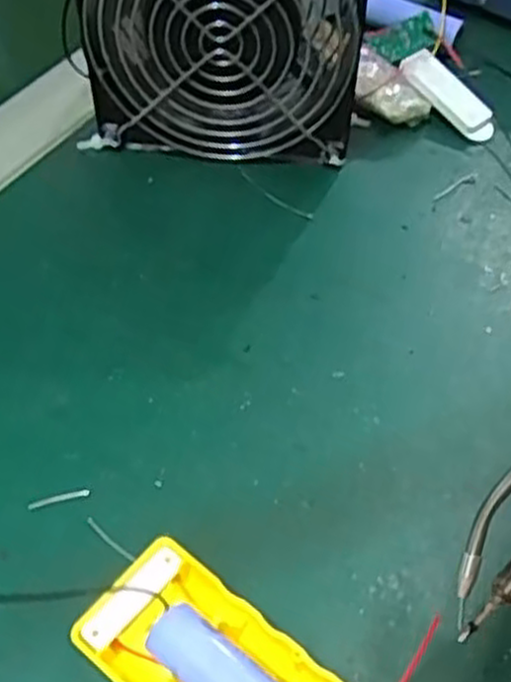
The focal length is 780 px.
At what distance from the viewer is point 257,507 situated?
0.278 meters

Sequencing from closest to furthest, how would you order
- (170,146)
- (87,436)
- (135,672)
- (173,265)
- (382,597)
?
1. (135,672)
2. (382,597)
3. (87,436)
4. (173,265)
5. (170,146)

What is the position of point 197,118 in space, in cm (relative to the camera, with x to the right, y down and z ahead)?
(-2.6, -10.2, 37.8)

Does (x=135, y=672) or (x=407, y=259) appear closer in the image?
(x=135, y=672)

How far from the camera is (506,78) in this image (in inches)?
17.30

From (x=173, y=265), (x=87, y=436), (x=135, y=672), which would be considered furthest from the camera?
(x=173, y=265)

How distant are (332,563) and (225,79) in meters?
0.217

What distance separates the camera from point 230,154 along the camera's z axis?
1.284 ft

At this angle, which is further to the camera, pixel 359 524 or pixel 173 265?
pixel 173 265

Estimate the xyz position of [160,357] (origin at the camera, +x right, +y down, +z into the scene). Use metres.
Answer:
(-0.038, 0.007, 0.319)

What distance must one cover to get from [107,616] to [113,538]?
0.034 m

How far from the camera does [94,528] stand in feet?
0.891

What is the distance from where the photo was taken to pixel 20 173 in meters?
0.385

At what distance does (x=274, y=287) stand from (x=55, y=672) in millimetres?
180

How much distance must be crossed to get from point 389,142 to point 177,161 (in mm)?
108

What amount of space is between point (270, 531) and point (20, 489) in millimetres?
91

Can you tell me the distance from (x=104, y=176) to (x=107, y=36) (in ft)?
0.206

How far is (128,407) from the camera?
0.304 metres

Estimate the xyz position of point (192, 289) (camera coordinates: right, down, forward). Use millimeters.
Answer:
(-27, -21, 343)

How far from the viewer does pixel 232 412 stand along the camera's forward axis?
0.997 ft

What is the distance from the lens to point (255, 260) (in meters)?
0.356

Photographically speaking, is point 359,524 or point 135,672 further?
point 359,524

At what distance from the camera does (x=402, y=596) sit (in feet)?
0.847
